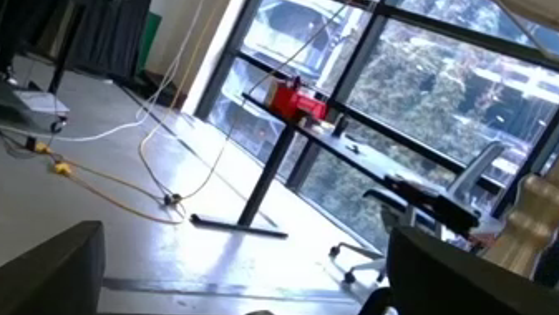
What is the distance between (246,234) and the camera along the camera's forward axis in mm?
3192

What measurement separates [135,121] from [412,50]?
2143 millimetres

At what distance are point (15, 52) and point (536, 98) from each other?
3.261 meters

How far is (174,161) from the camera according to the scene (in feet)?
12.294

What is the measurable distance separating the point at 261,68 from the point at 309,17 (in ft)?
1.934

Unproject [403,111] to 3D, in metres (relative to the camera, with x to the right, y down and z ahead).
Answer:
(0.863, -0.326, 4.015)

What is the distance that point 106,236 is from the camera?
2353 mm

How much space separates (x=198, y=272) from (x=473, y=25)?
254.7 cm

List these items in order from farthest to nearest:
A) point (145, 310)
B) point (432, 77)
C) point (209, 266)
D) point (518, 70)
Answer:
point (432, 77) → point (518, 70) → point (209, 266) → point (145, 310)

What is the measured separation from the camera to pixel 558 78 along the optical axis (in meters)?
3.483

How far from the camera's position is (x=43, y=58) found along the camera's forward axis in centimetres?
359.9

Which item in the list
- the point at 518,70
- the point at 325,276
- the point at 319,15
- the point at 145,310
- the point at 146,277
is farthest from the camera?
the point at 319,15

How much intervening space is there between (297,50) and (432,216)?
2689 millimetres

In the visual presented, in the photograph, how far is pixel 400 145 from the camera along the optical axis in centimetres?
391.7

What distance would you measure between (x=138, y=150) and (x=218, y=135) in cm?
132.4

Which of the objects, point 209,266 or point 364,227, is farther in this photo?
point 364,227

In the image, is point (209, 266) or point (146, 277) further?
point (209, 266)

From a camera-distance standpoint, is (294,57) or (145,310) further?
(294,57)

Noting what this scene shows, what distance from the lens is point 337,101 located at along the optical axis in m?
4.329

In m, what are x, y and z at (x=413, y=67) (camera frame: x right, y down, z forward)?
(0.933, -0.645, 4.015)

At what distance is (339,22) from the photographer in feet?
14.387

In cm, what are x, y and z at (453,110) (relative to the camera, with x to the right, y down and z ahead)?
(114.0, -31.7, 381.2)

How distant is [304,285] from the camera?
294.7 centimetres
